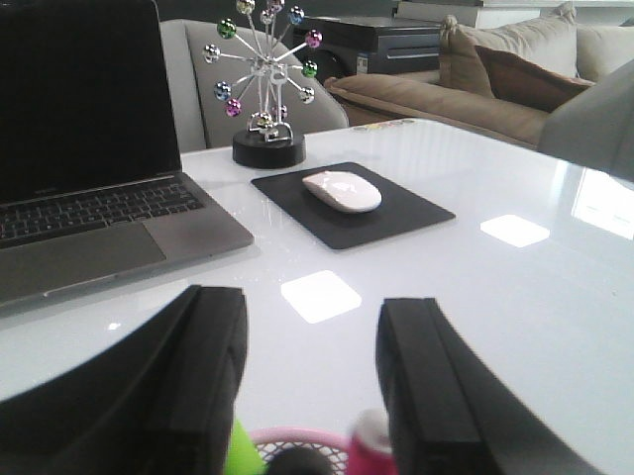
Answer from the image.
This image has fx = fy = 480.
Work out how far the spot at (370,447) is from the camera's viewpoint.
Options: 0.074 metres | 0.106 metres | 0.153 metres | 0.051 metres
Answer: 0.153 metres
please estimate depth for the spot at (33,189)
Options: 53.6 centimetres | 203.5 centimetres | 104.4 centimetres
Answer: 53.6 centimetres
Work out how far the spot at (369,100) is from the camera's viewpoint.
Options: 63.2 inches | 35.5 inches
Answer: 63.2 inches
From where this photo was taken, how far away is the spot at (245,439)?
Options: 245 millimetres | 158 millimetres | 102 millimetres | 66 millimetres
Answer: 158 millimetres
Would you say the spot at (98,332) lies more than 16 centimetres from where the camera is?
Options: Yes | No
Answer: Yes
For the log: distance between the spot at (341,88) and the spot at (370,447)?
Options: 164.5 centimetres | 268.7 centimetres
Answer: 164.5 centimetres
